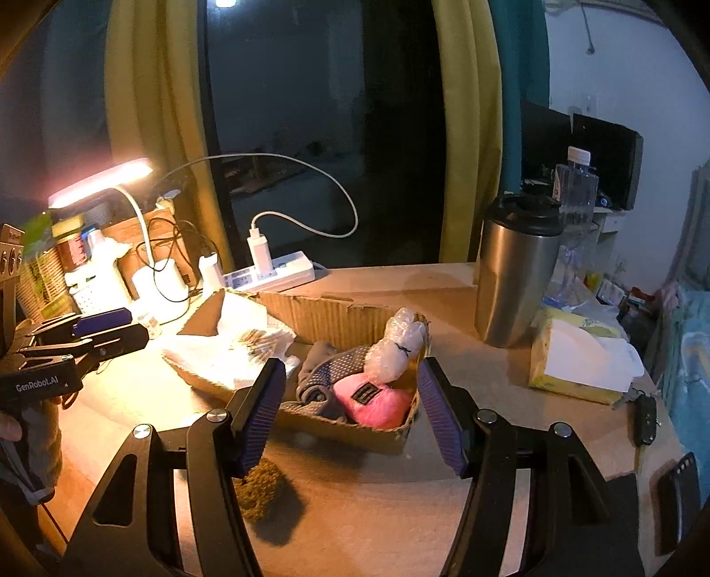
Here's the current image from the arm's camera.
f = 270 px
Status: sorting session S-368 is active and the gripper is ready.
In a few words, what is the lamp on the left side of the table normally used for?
Lighting a work area
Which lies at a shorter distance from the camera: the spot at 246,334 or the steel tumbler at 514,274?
The steel tumbler at 514,274
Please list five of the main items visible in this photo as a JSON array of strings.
["lamp", "power strip", "open box", "tumbler", "clear bottle"]
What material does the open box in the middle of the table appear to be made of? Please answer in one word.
Cardboard
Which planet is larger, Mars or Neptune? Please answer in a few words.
Neptune is larger
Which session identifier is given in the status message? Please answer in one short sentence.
The session identifier is S-368.
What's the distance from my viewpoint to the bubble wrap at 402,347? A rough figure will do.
Around 22 centimeters
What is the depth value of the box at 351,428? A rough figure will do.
Around 17 centimeters
